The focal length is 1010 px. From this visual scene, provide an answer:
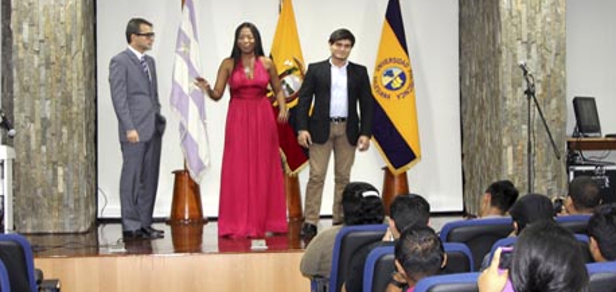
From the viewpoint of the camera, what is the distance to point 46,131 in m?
8.28

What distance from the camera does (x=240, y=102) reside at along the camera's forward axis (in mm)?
7348

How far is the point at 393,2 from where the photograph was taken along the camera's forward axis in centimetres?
925

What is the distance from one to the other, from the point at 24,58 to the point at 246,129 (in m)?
2.14

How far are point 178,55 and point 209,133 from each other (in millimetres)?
1276

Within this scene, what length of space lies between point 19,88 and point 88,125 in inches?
25.9

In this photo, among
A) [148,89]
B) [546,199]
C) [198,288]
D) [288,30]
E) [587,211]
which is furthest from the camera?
[288,30]

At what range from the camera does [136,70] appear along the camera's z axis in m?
7.26

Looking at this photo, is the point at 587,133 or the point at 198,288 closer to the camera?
the point at 198,288

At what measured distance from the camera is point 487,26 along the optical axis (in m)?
8.90

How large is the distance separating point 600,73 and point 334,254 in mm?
6507

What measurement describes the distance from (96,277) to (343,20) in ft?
14.6

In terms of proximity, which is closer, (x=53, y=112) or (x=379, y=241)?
(x=379, y=241)

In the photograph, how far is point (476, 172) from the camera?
931 cm

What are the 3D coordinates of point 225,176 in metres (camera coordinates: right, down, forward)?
(-0.60, 0.23, 7.37)

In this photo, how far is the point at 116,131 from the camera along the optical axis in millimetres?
9505

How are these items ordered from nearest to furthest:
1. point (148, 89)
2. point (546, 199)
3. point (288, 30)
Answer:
point (546, 199) → point (148, 89) → point (288, 30)

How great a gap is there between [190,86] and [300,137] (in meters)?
1.57

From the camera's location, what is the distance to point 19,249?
13.7 feet

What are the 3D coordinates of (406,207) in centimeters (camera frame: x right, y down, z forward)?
(38, 24, 391)

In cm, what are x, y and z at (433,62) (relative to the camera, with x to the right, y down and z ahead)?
(123, -81, 981)

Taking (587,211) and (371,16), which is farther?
(371,16)

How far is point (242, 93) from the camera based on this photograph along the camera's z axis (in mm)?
7302
